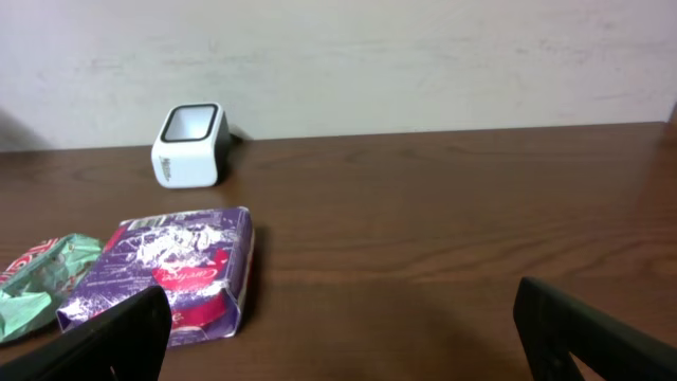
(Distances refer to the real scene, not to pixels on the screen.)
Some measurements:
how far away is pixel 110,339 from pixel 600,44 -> Looks like 71.8 cm.
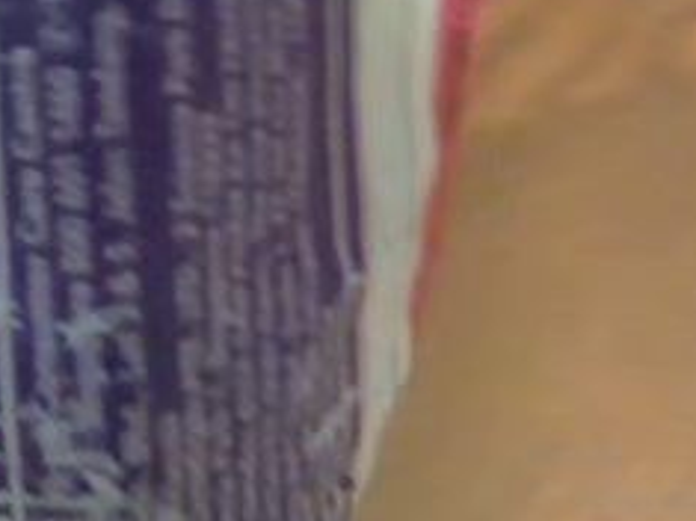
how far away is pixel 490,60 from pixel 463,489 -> Looks like 13.4 cm.
